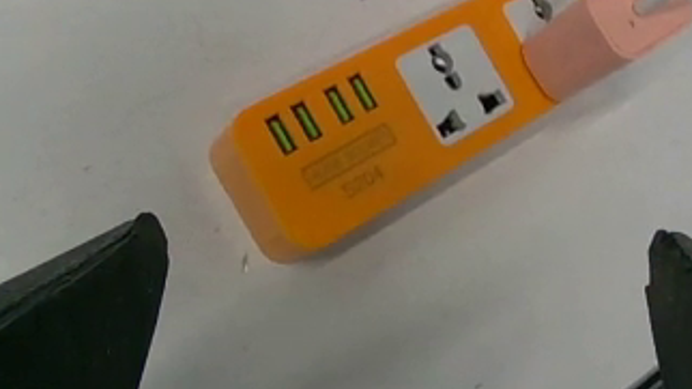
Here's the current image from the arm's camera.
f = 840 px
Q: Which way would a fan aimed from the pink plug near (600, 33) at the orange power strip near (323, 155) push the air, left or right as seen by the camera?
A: left
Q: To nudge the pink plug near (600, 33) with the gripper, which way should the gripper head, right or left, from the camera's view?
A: right
